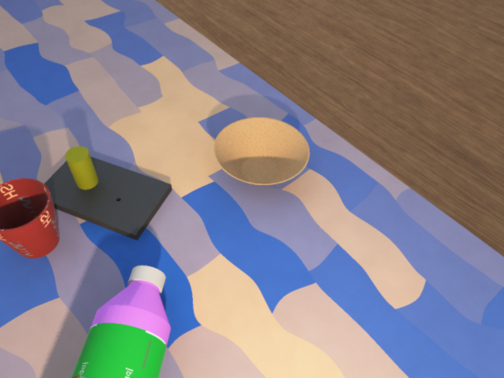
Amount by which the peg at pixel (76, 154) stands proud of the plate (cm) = 4.3
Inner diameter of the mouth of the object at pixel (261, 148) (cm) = 10.5
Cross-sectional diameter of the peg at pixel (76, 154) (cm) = 2.4
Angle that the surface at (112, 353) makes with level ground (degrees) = 1
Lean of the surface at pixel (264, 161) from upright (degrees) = 89
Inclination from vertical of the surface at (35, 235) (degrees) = 8
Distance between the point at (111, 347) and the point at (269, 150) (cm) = 29.1
